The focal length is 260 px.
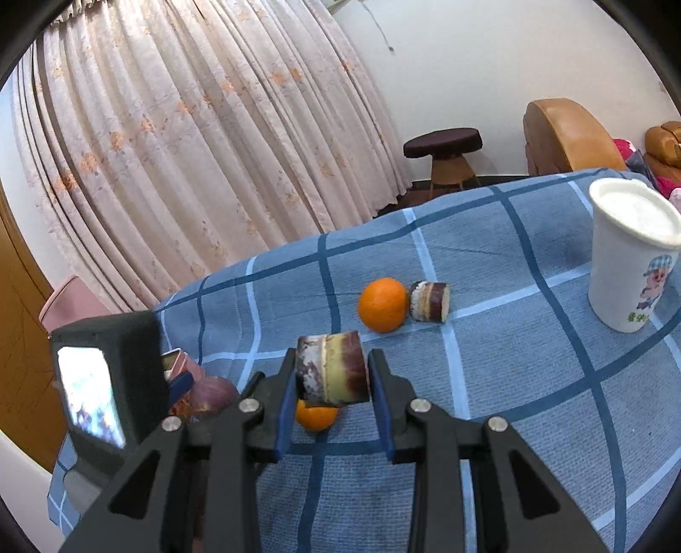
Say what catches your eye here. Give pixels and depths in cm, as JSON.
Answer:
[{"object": "orange", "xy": [317, 418], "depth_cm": 17.1}]

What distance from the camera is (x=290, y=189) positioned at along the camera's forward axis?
4.257 feet

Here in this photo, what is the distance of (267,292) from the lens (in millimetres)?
314

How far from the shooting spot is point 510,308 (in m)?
0.189

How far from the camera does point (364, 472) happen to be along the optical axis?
0.145 meters

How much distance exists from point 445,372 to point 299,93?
5.708ft

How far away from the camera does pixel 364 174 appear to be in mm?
1863

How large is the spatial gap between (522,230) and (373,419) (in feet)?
0.726

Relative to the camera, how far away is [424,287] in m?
0.211

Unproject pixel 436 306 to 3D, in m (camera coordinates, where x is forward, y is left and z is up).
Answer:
(0.201, -0.085, -0.012)

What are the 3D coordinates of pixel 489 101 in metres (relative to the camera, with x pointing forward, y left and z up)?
(1.423, -1.300, 1.571)

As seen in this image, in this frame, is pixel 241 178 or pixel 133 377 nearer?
pixel 133 377

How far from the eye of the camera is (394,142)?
2042 mm

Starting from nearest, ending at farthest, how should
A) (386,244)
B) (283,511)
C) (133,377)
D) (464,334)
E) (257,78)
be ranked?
1. (133,377)
2. (283,511)
3. (464,334)
4. (386,244)
5. (257,78)

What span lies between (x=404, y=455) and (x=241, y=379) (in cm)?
24.0

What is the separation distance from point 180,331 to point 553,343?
47.6 centimetres

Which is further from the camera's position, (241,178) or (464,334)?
(241,178)

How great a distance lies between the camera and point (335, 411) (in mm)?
179
